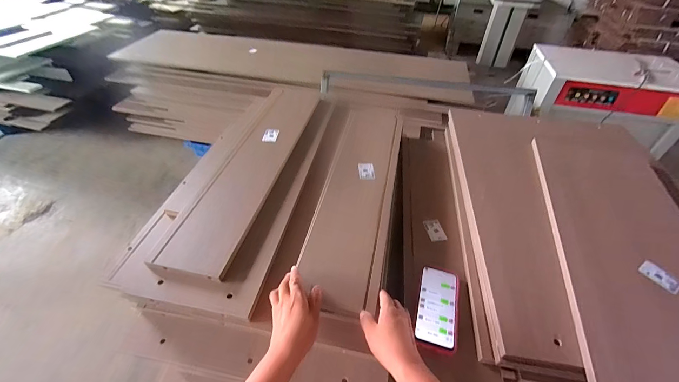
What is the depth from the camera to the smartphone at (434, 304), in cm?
58.6
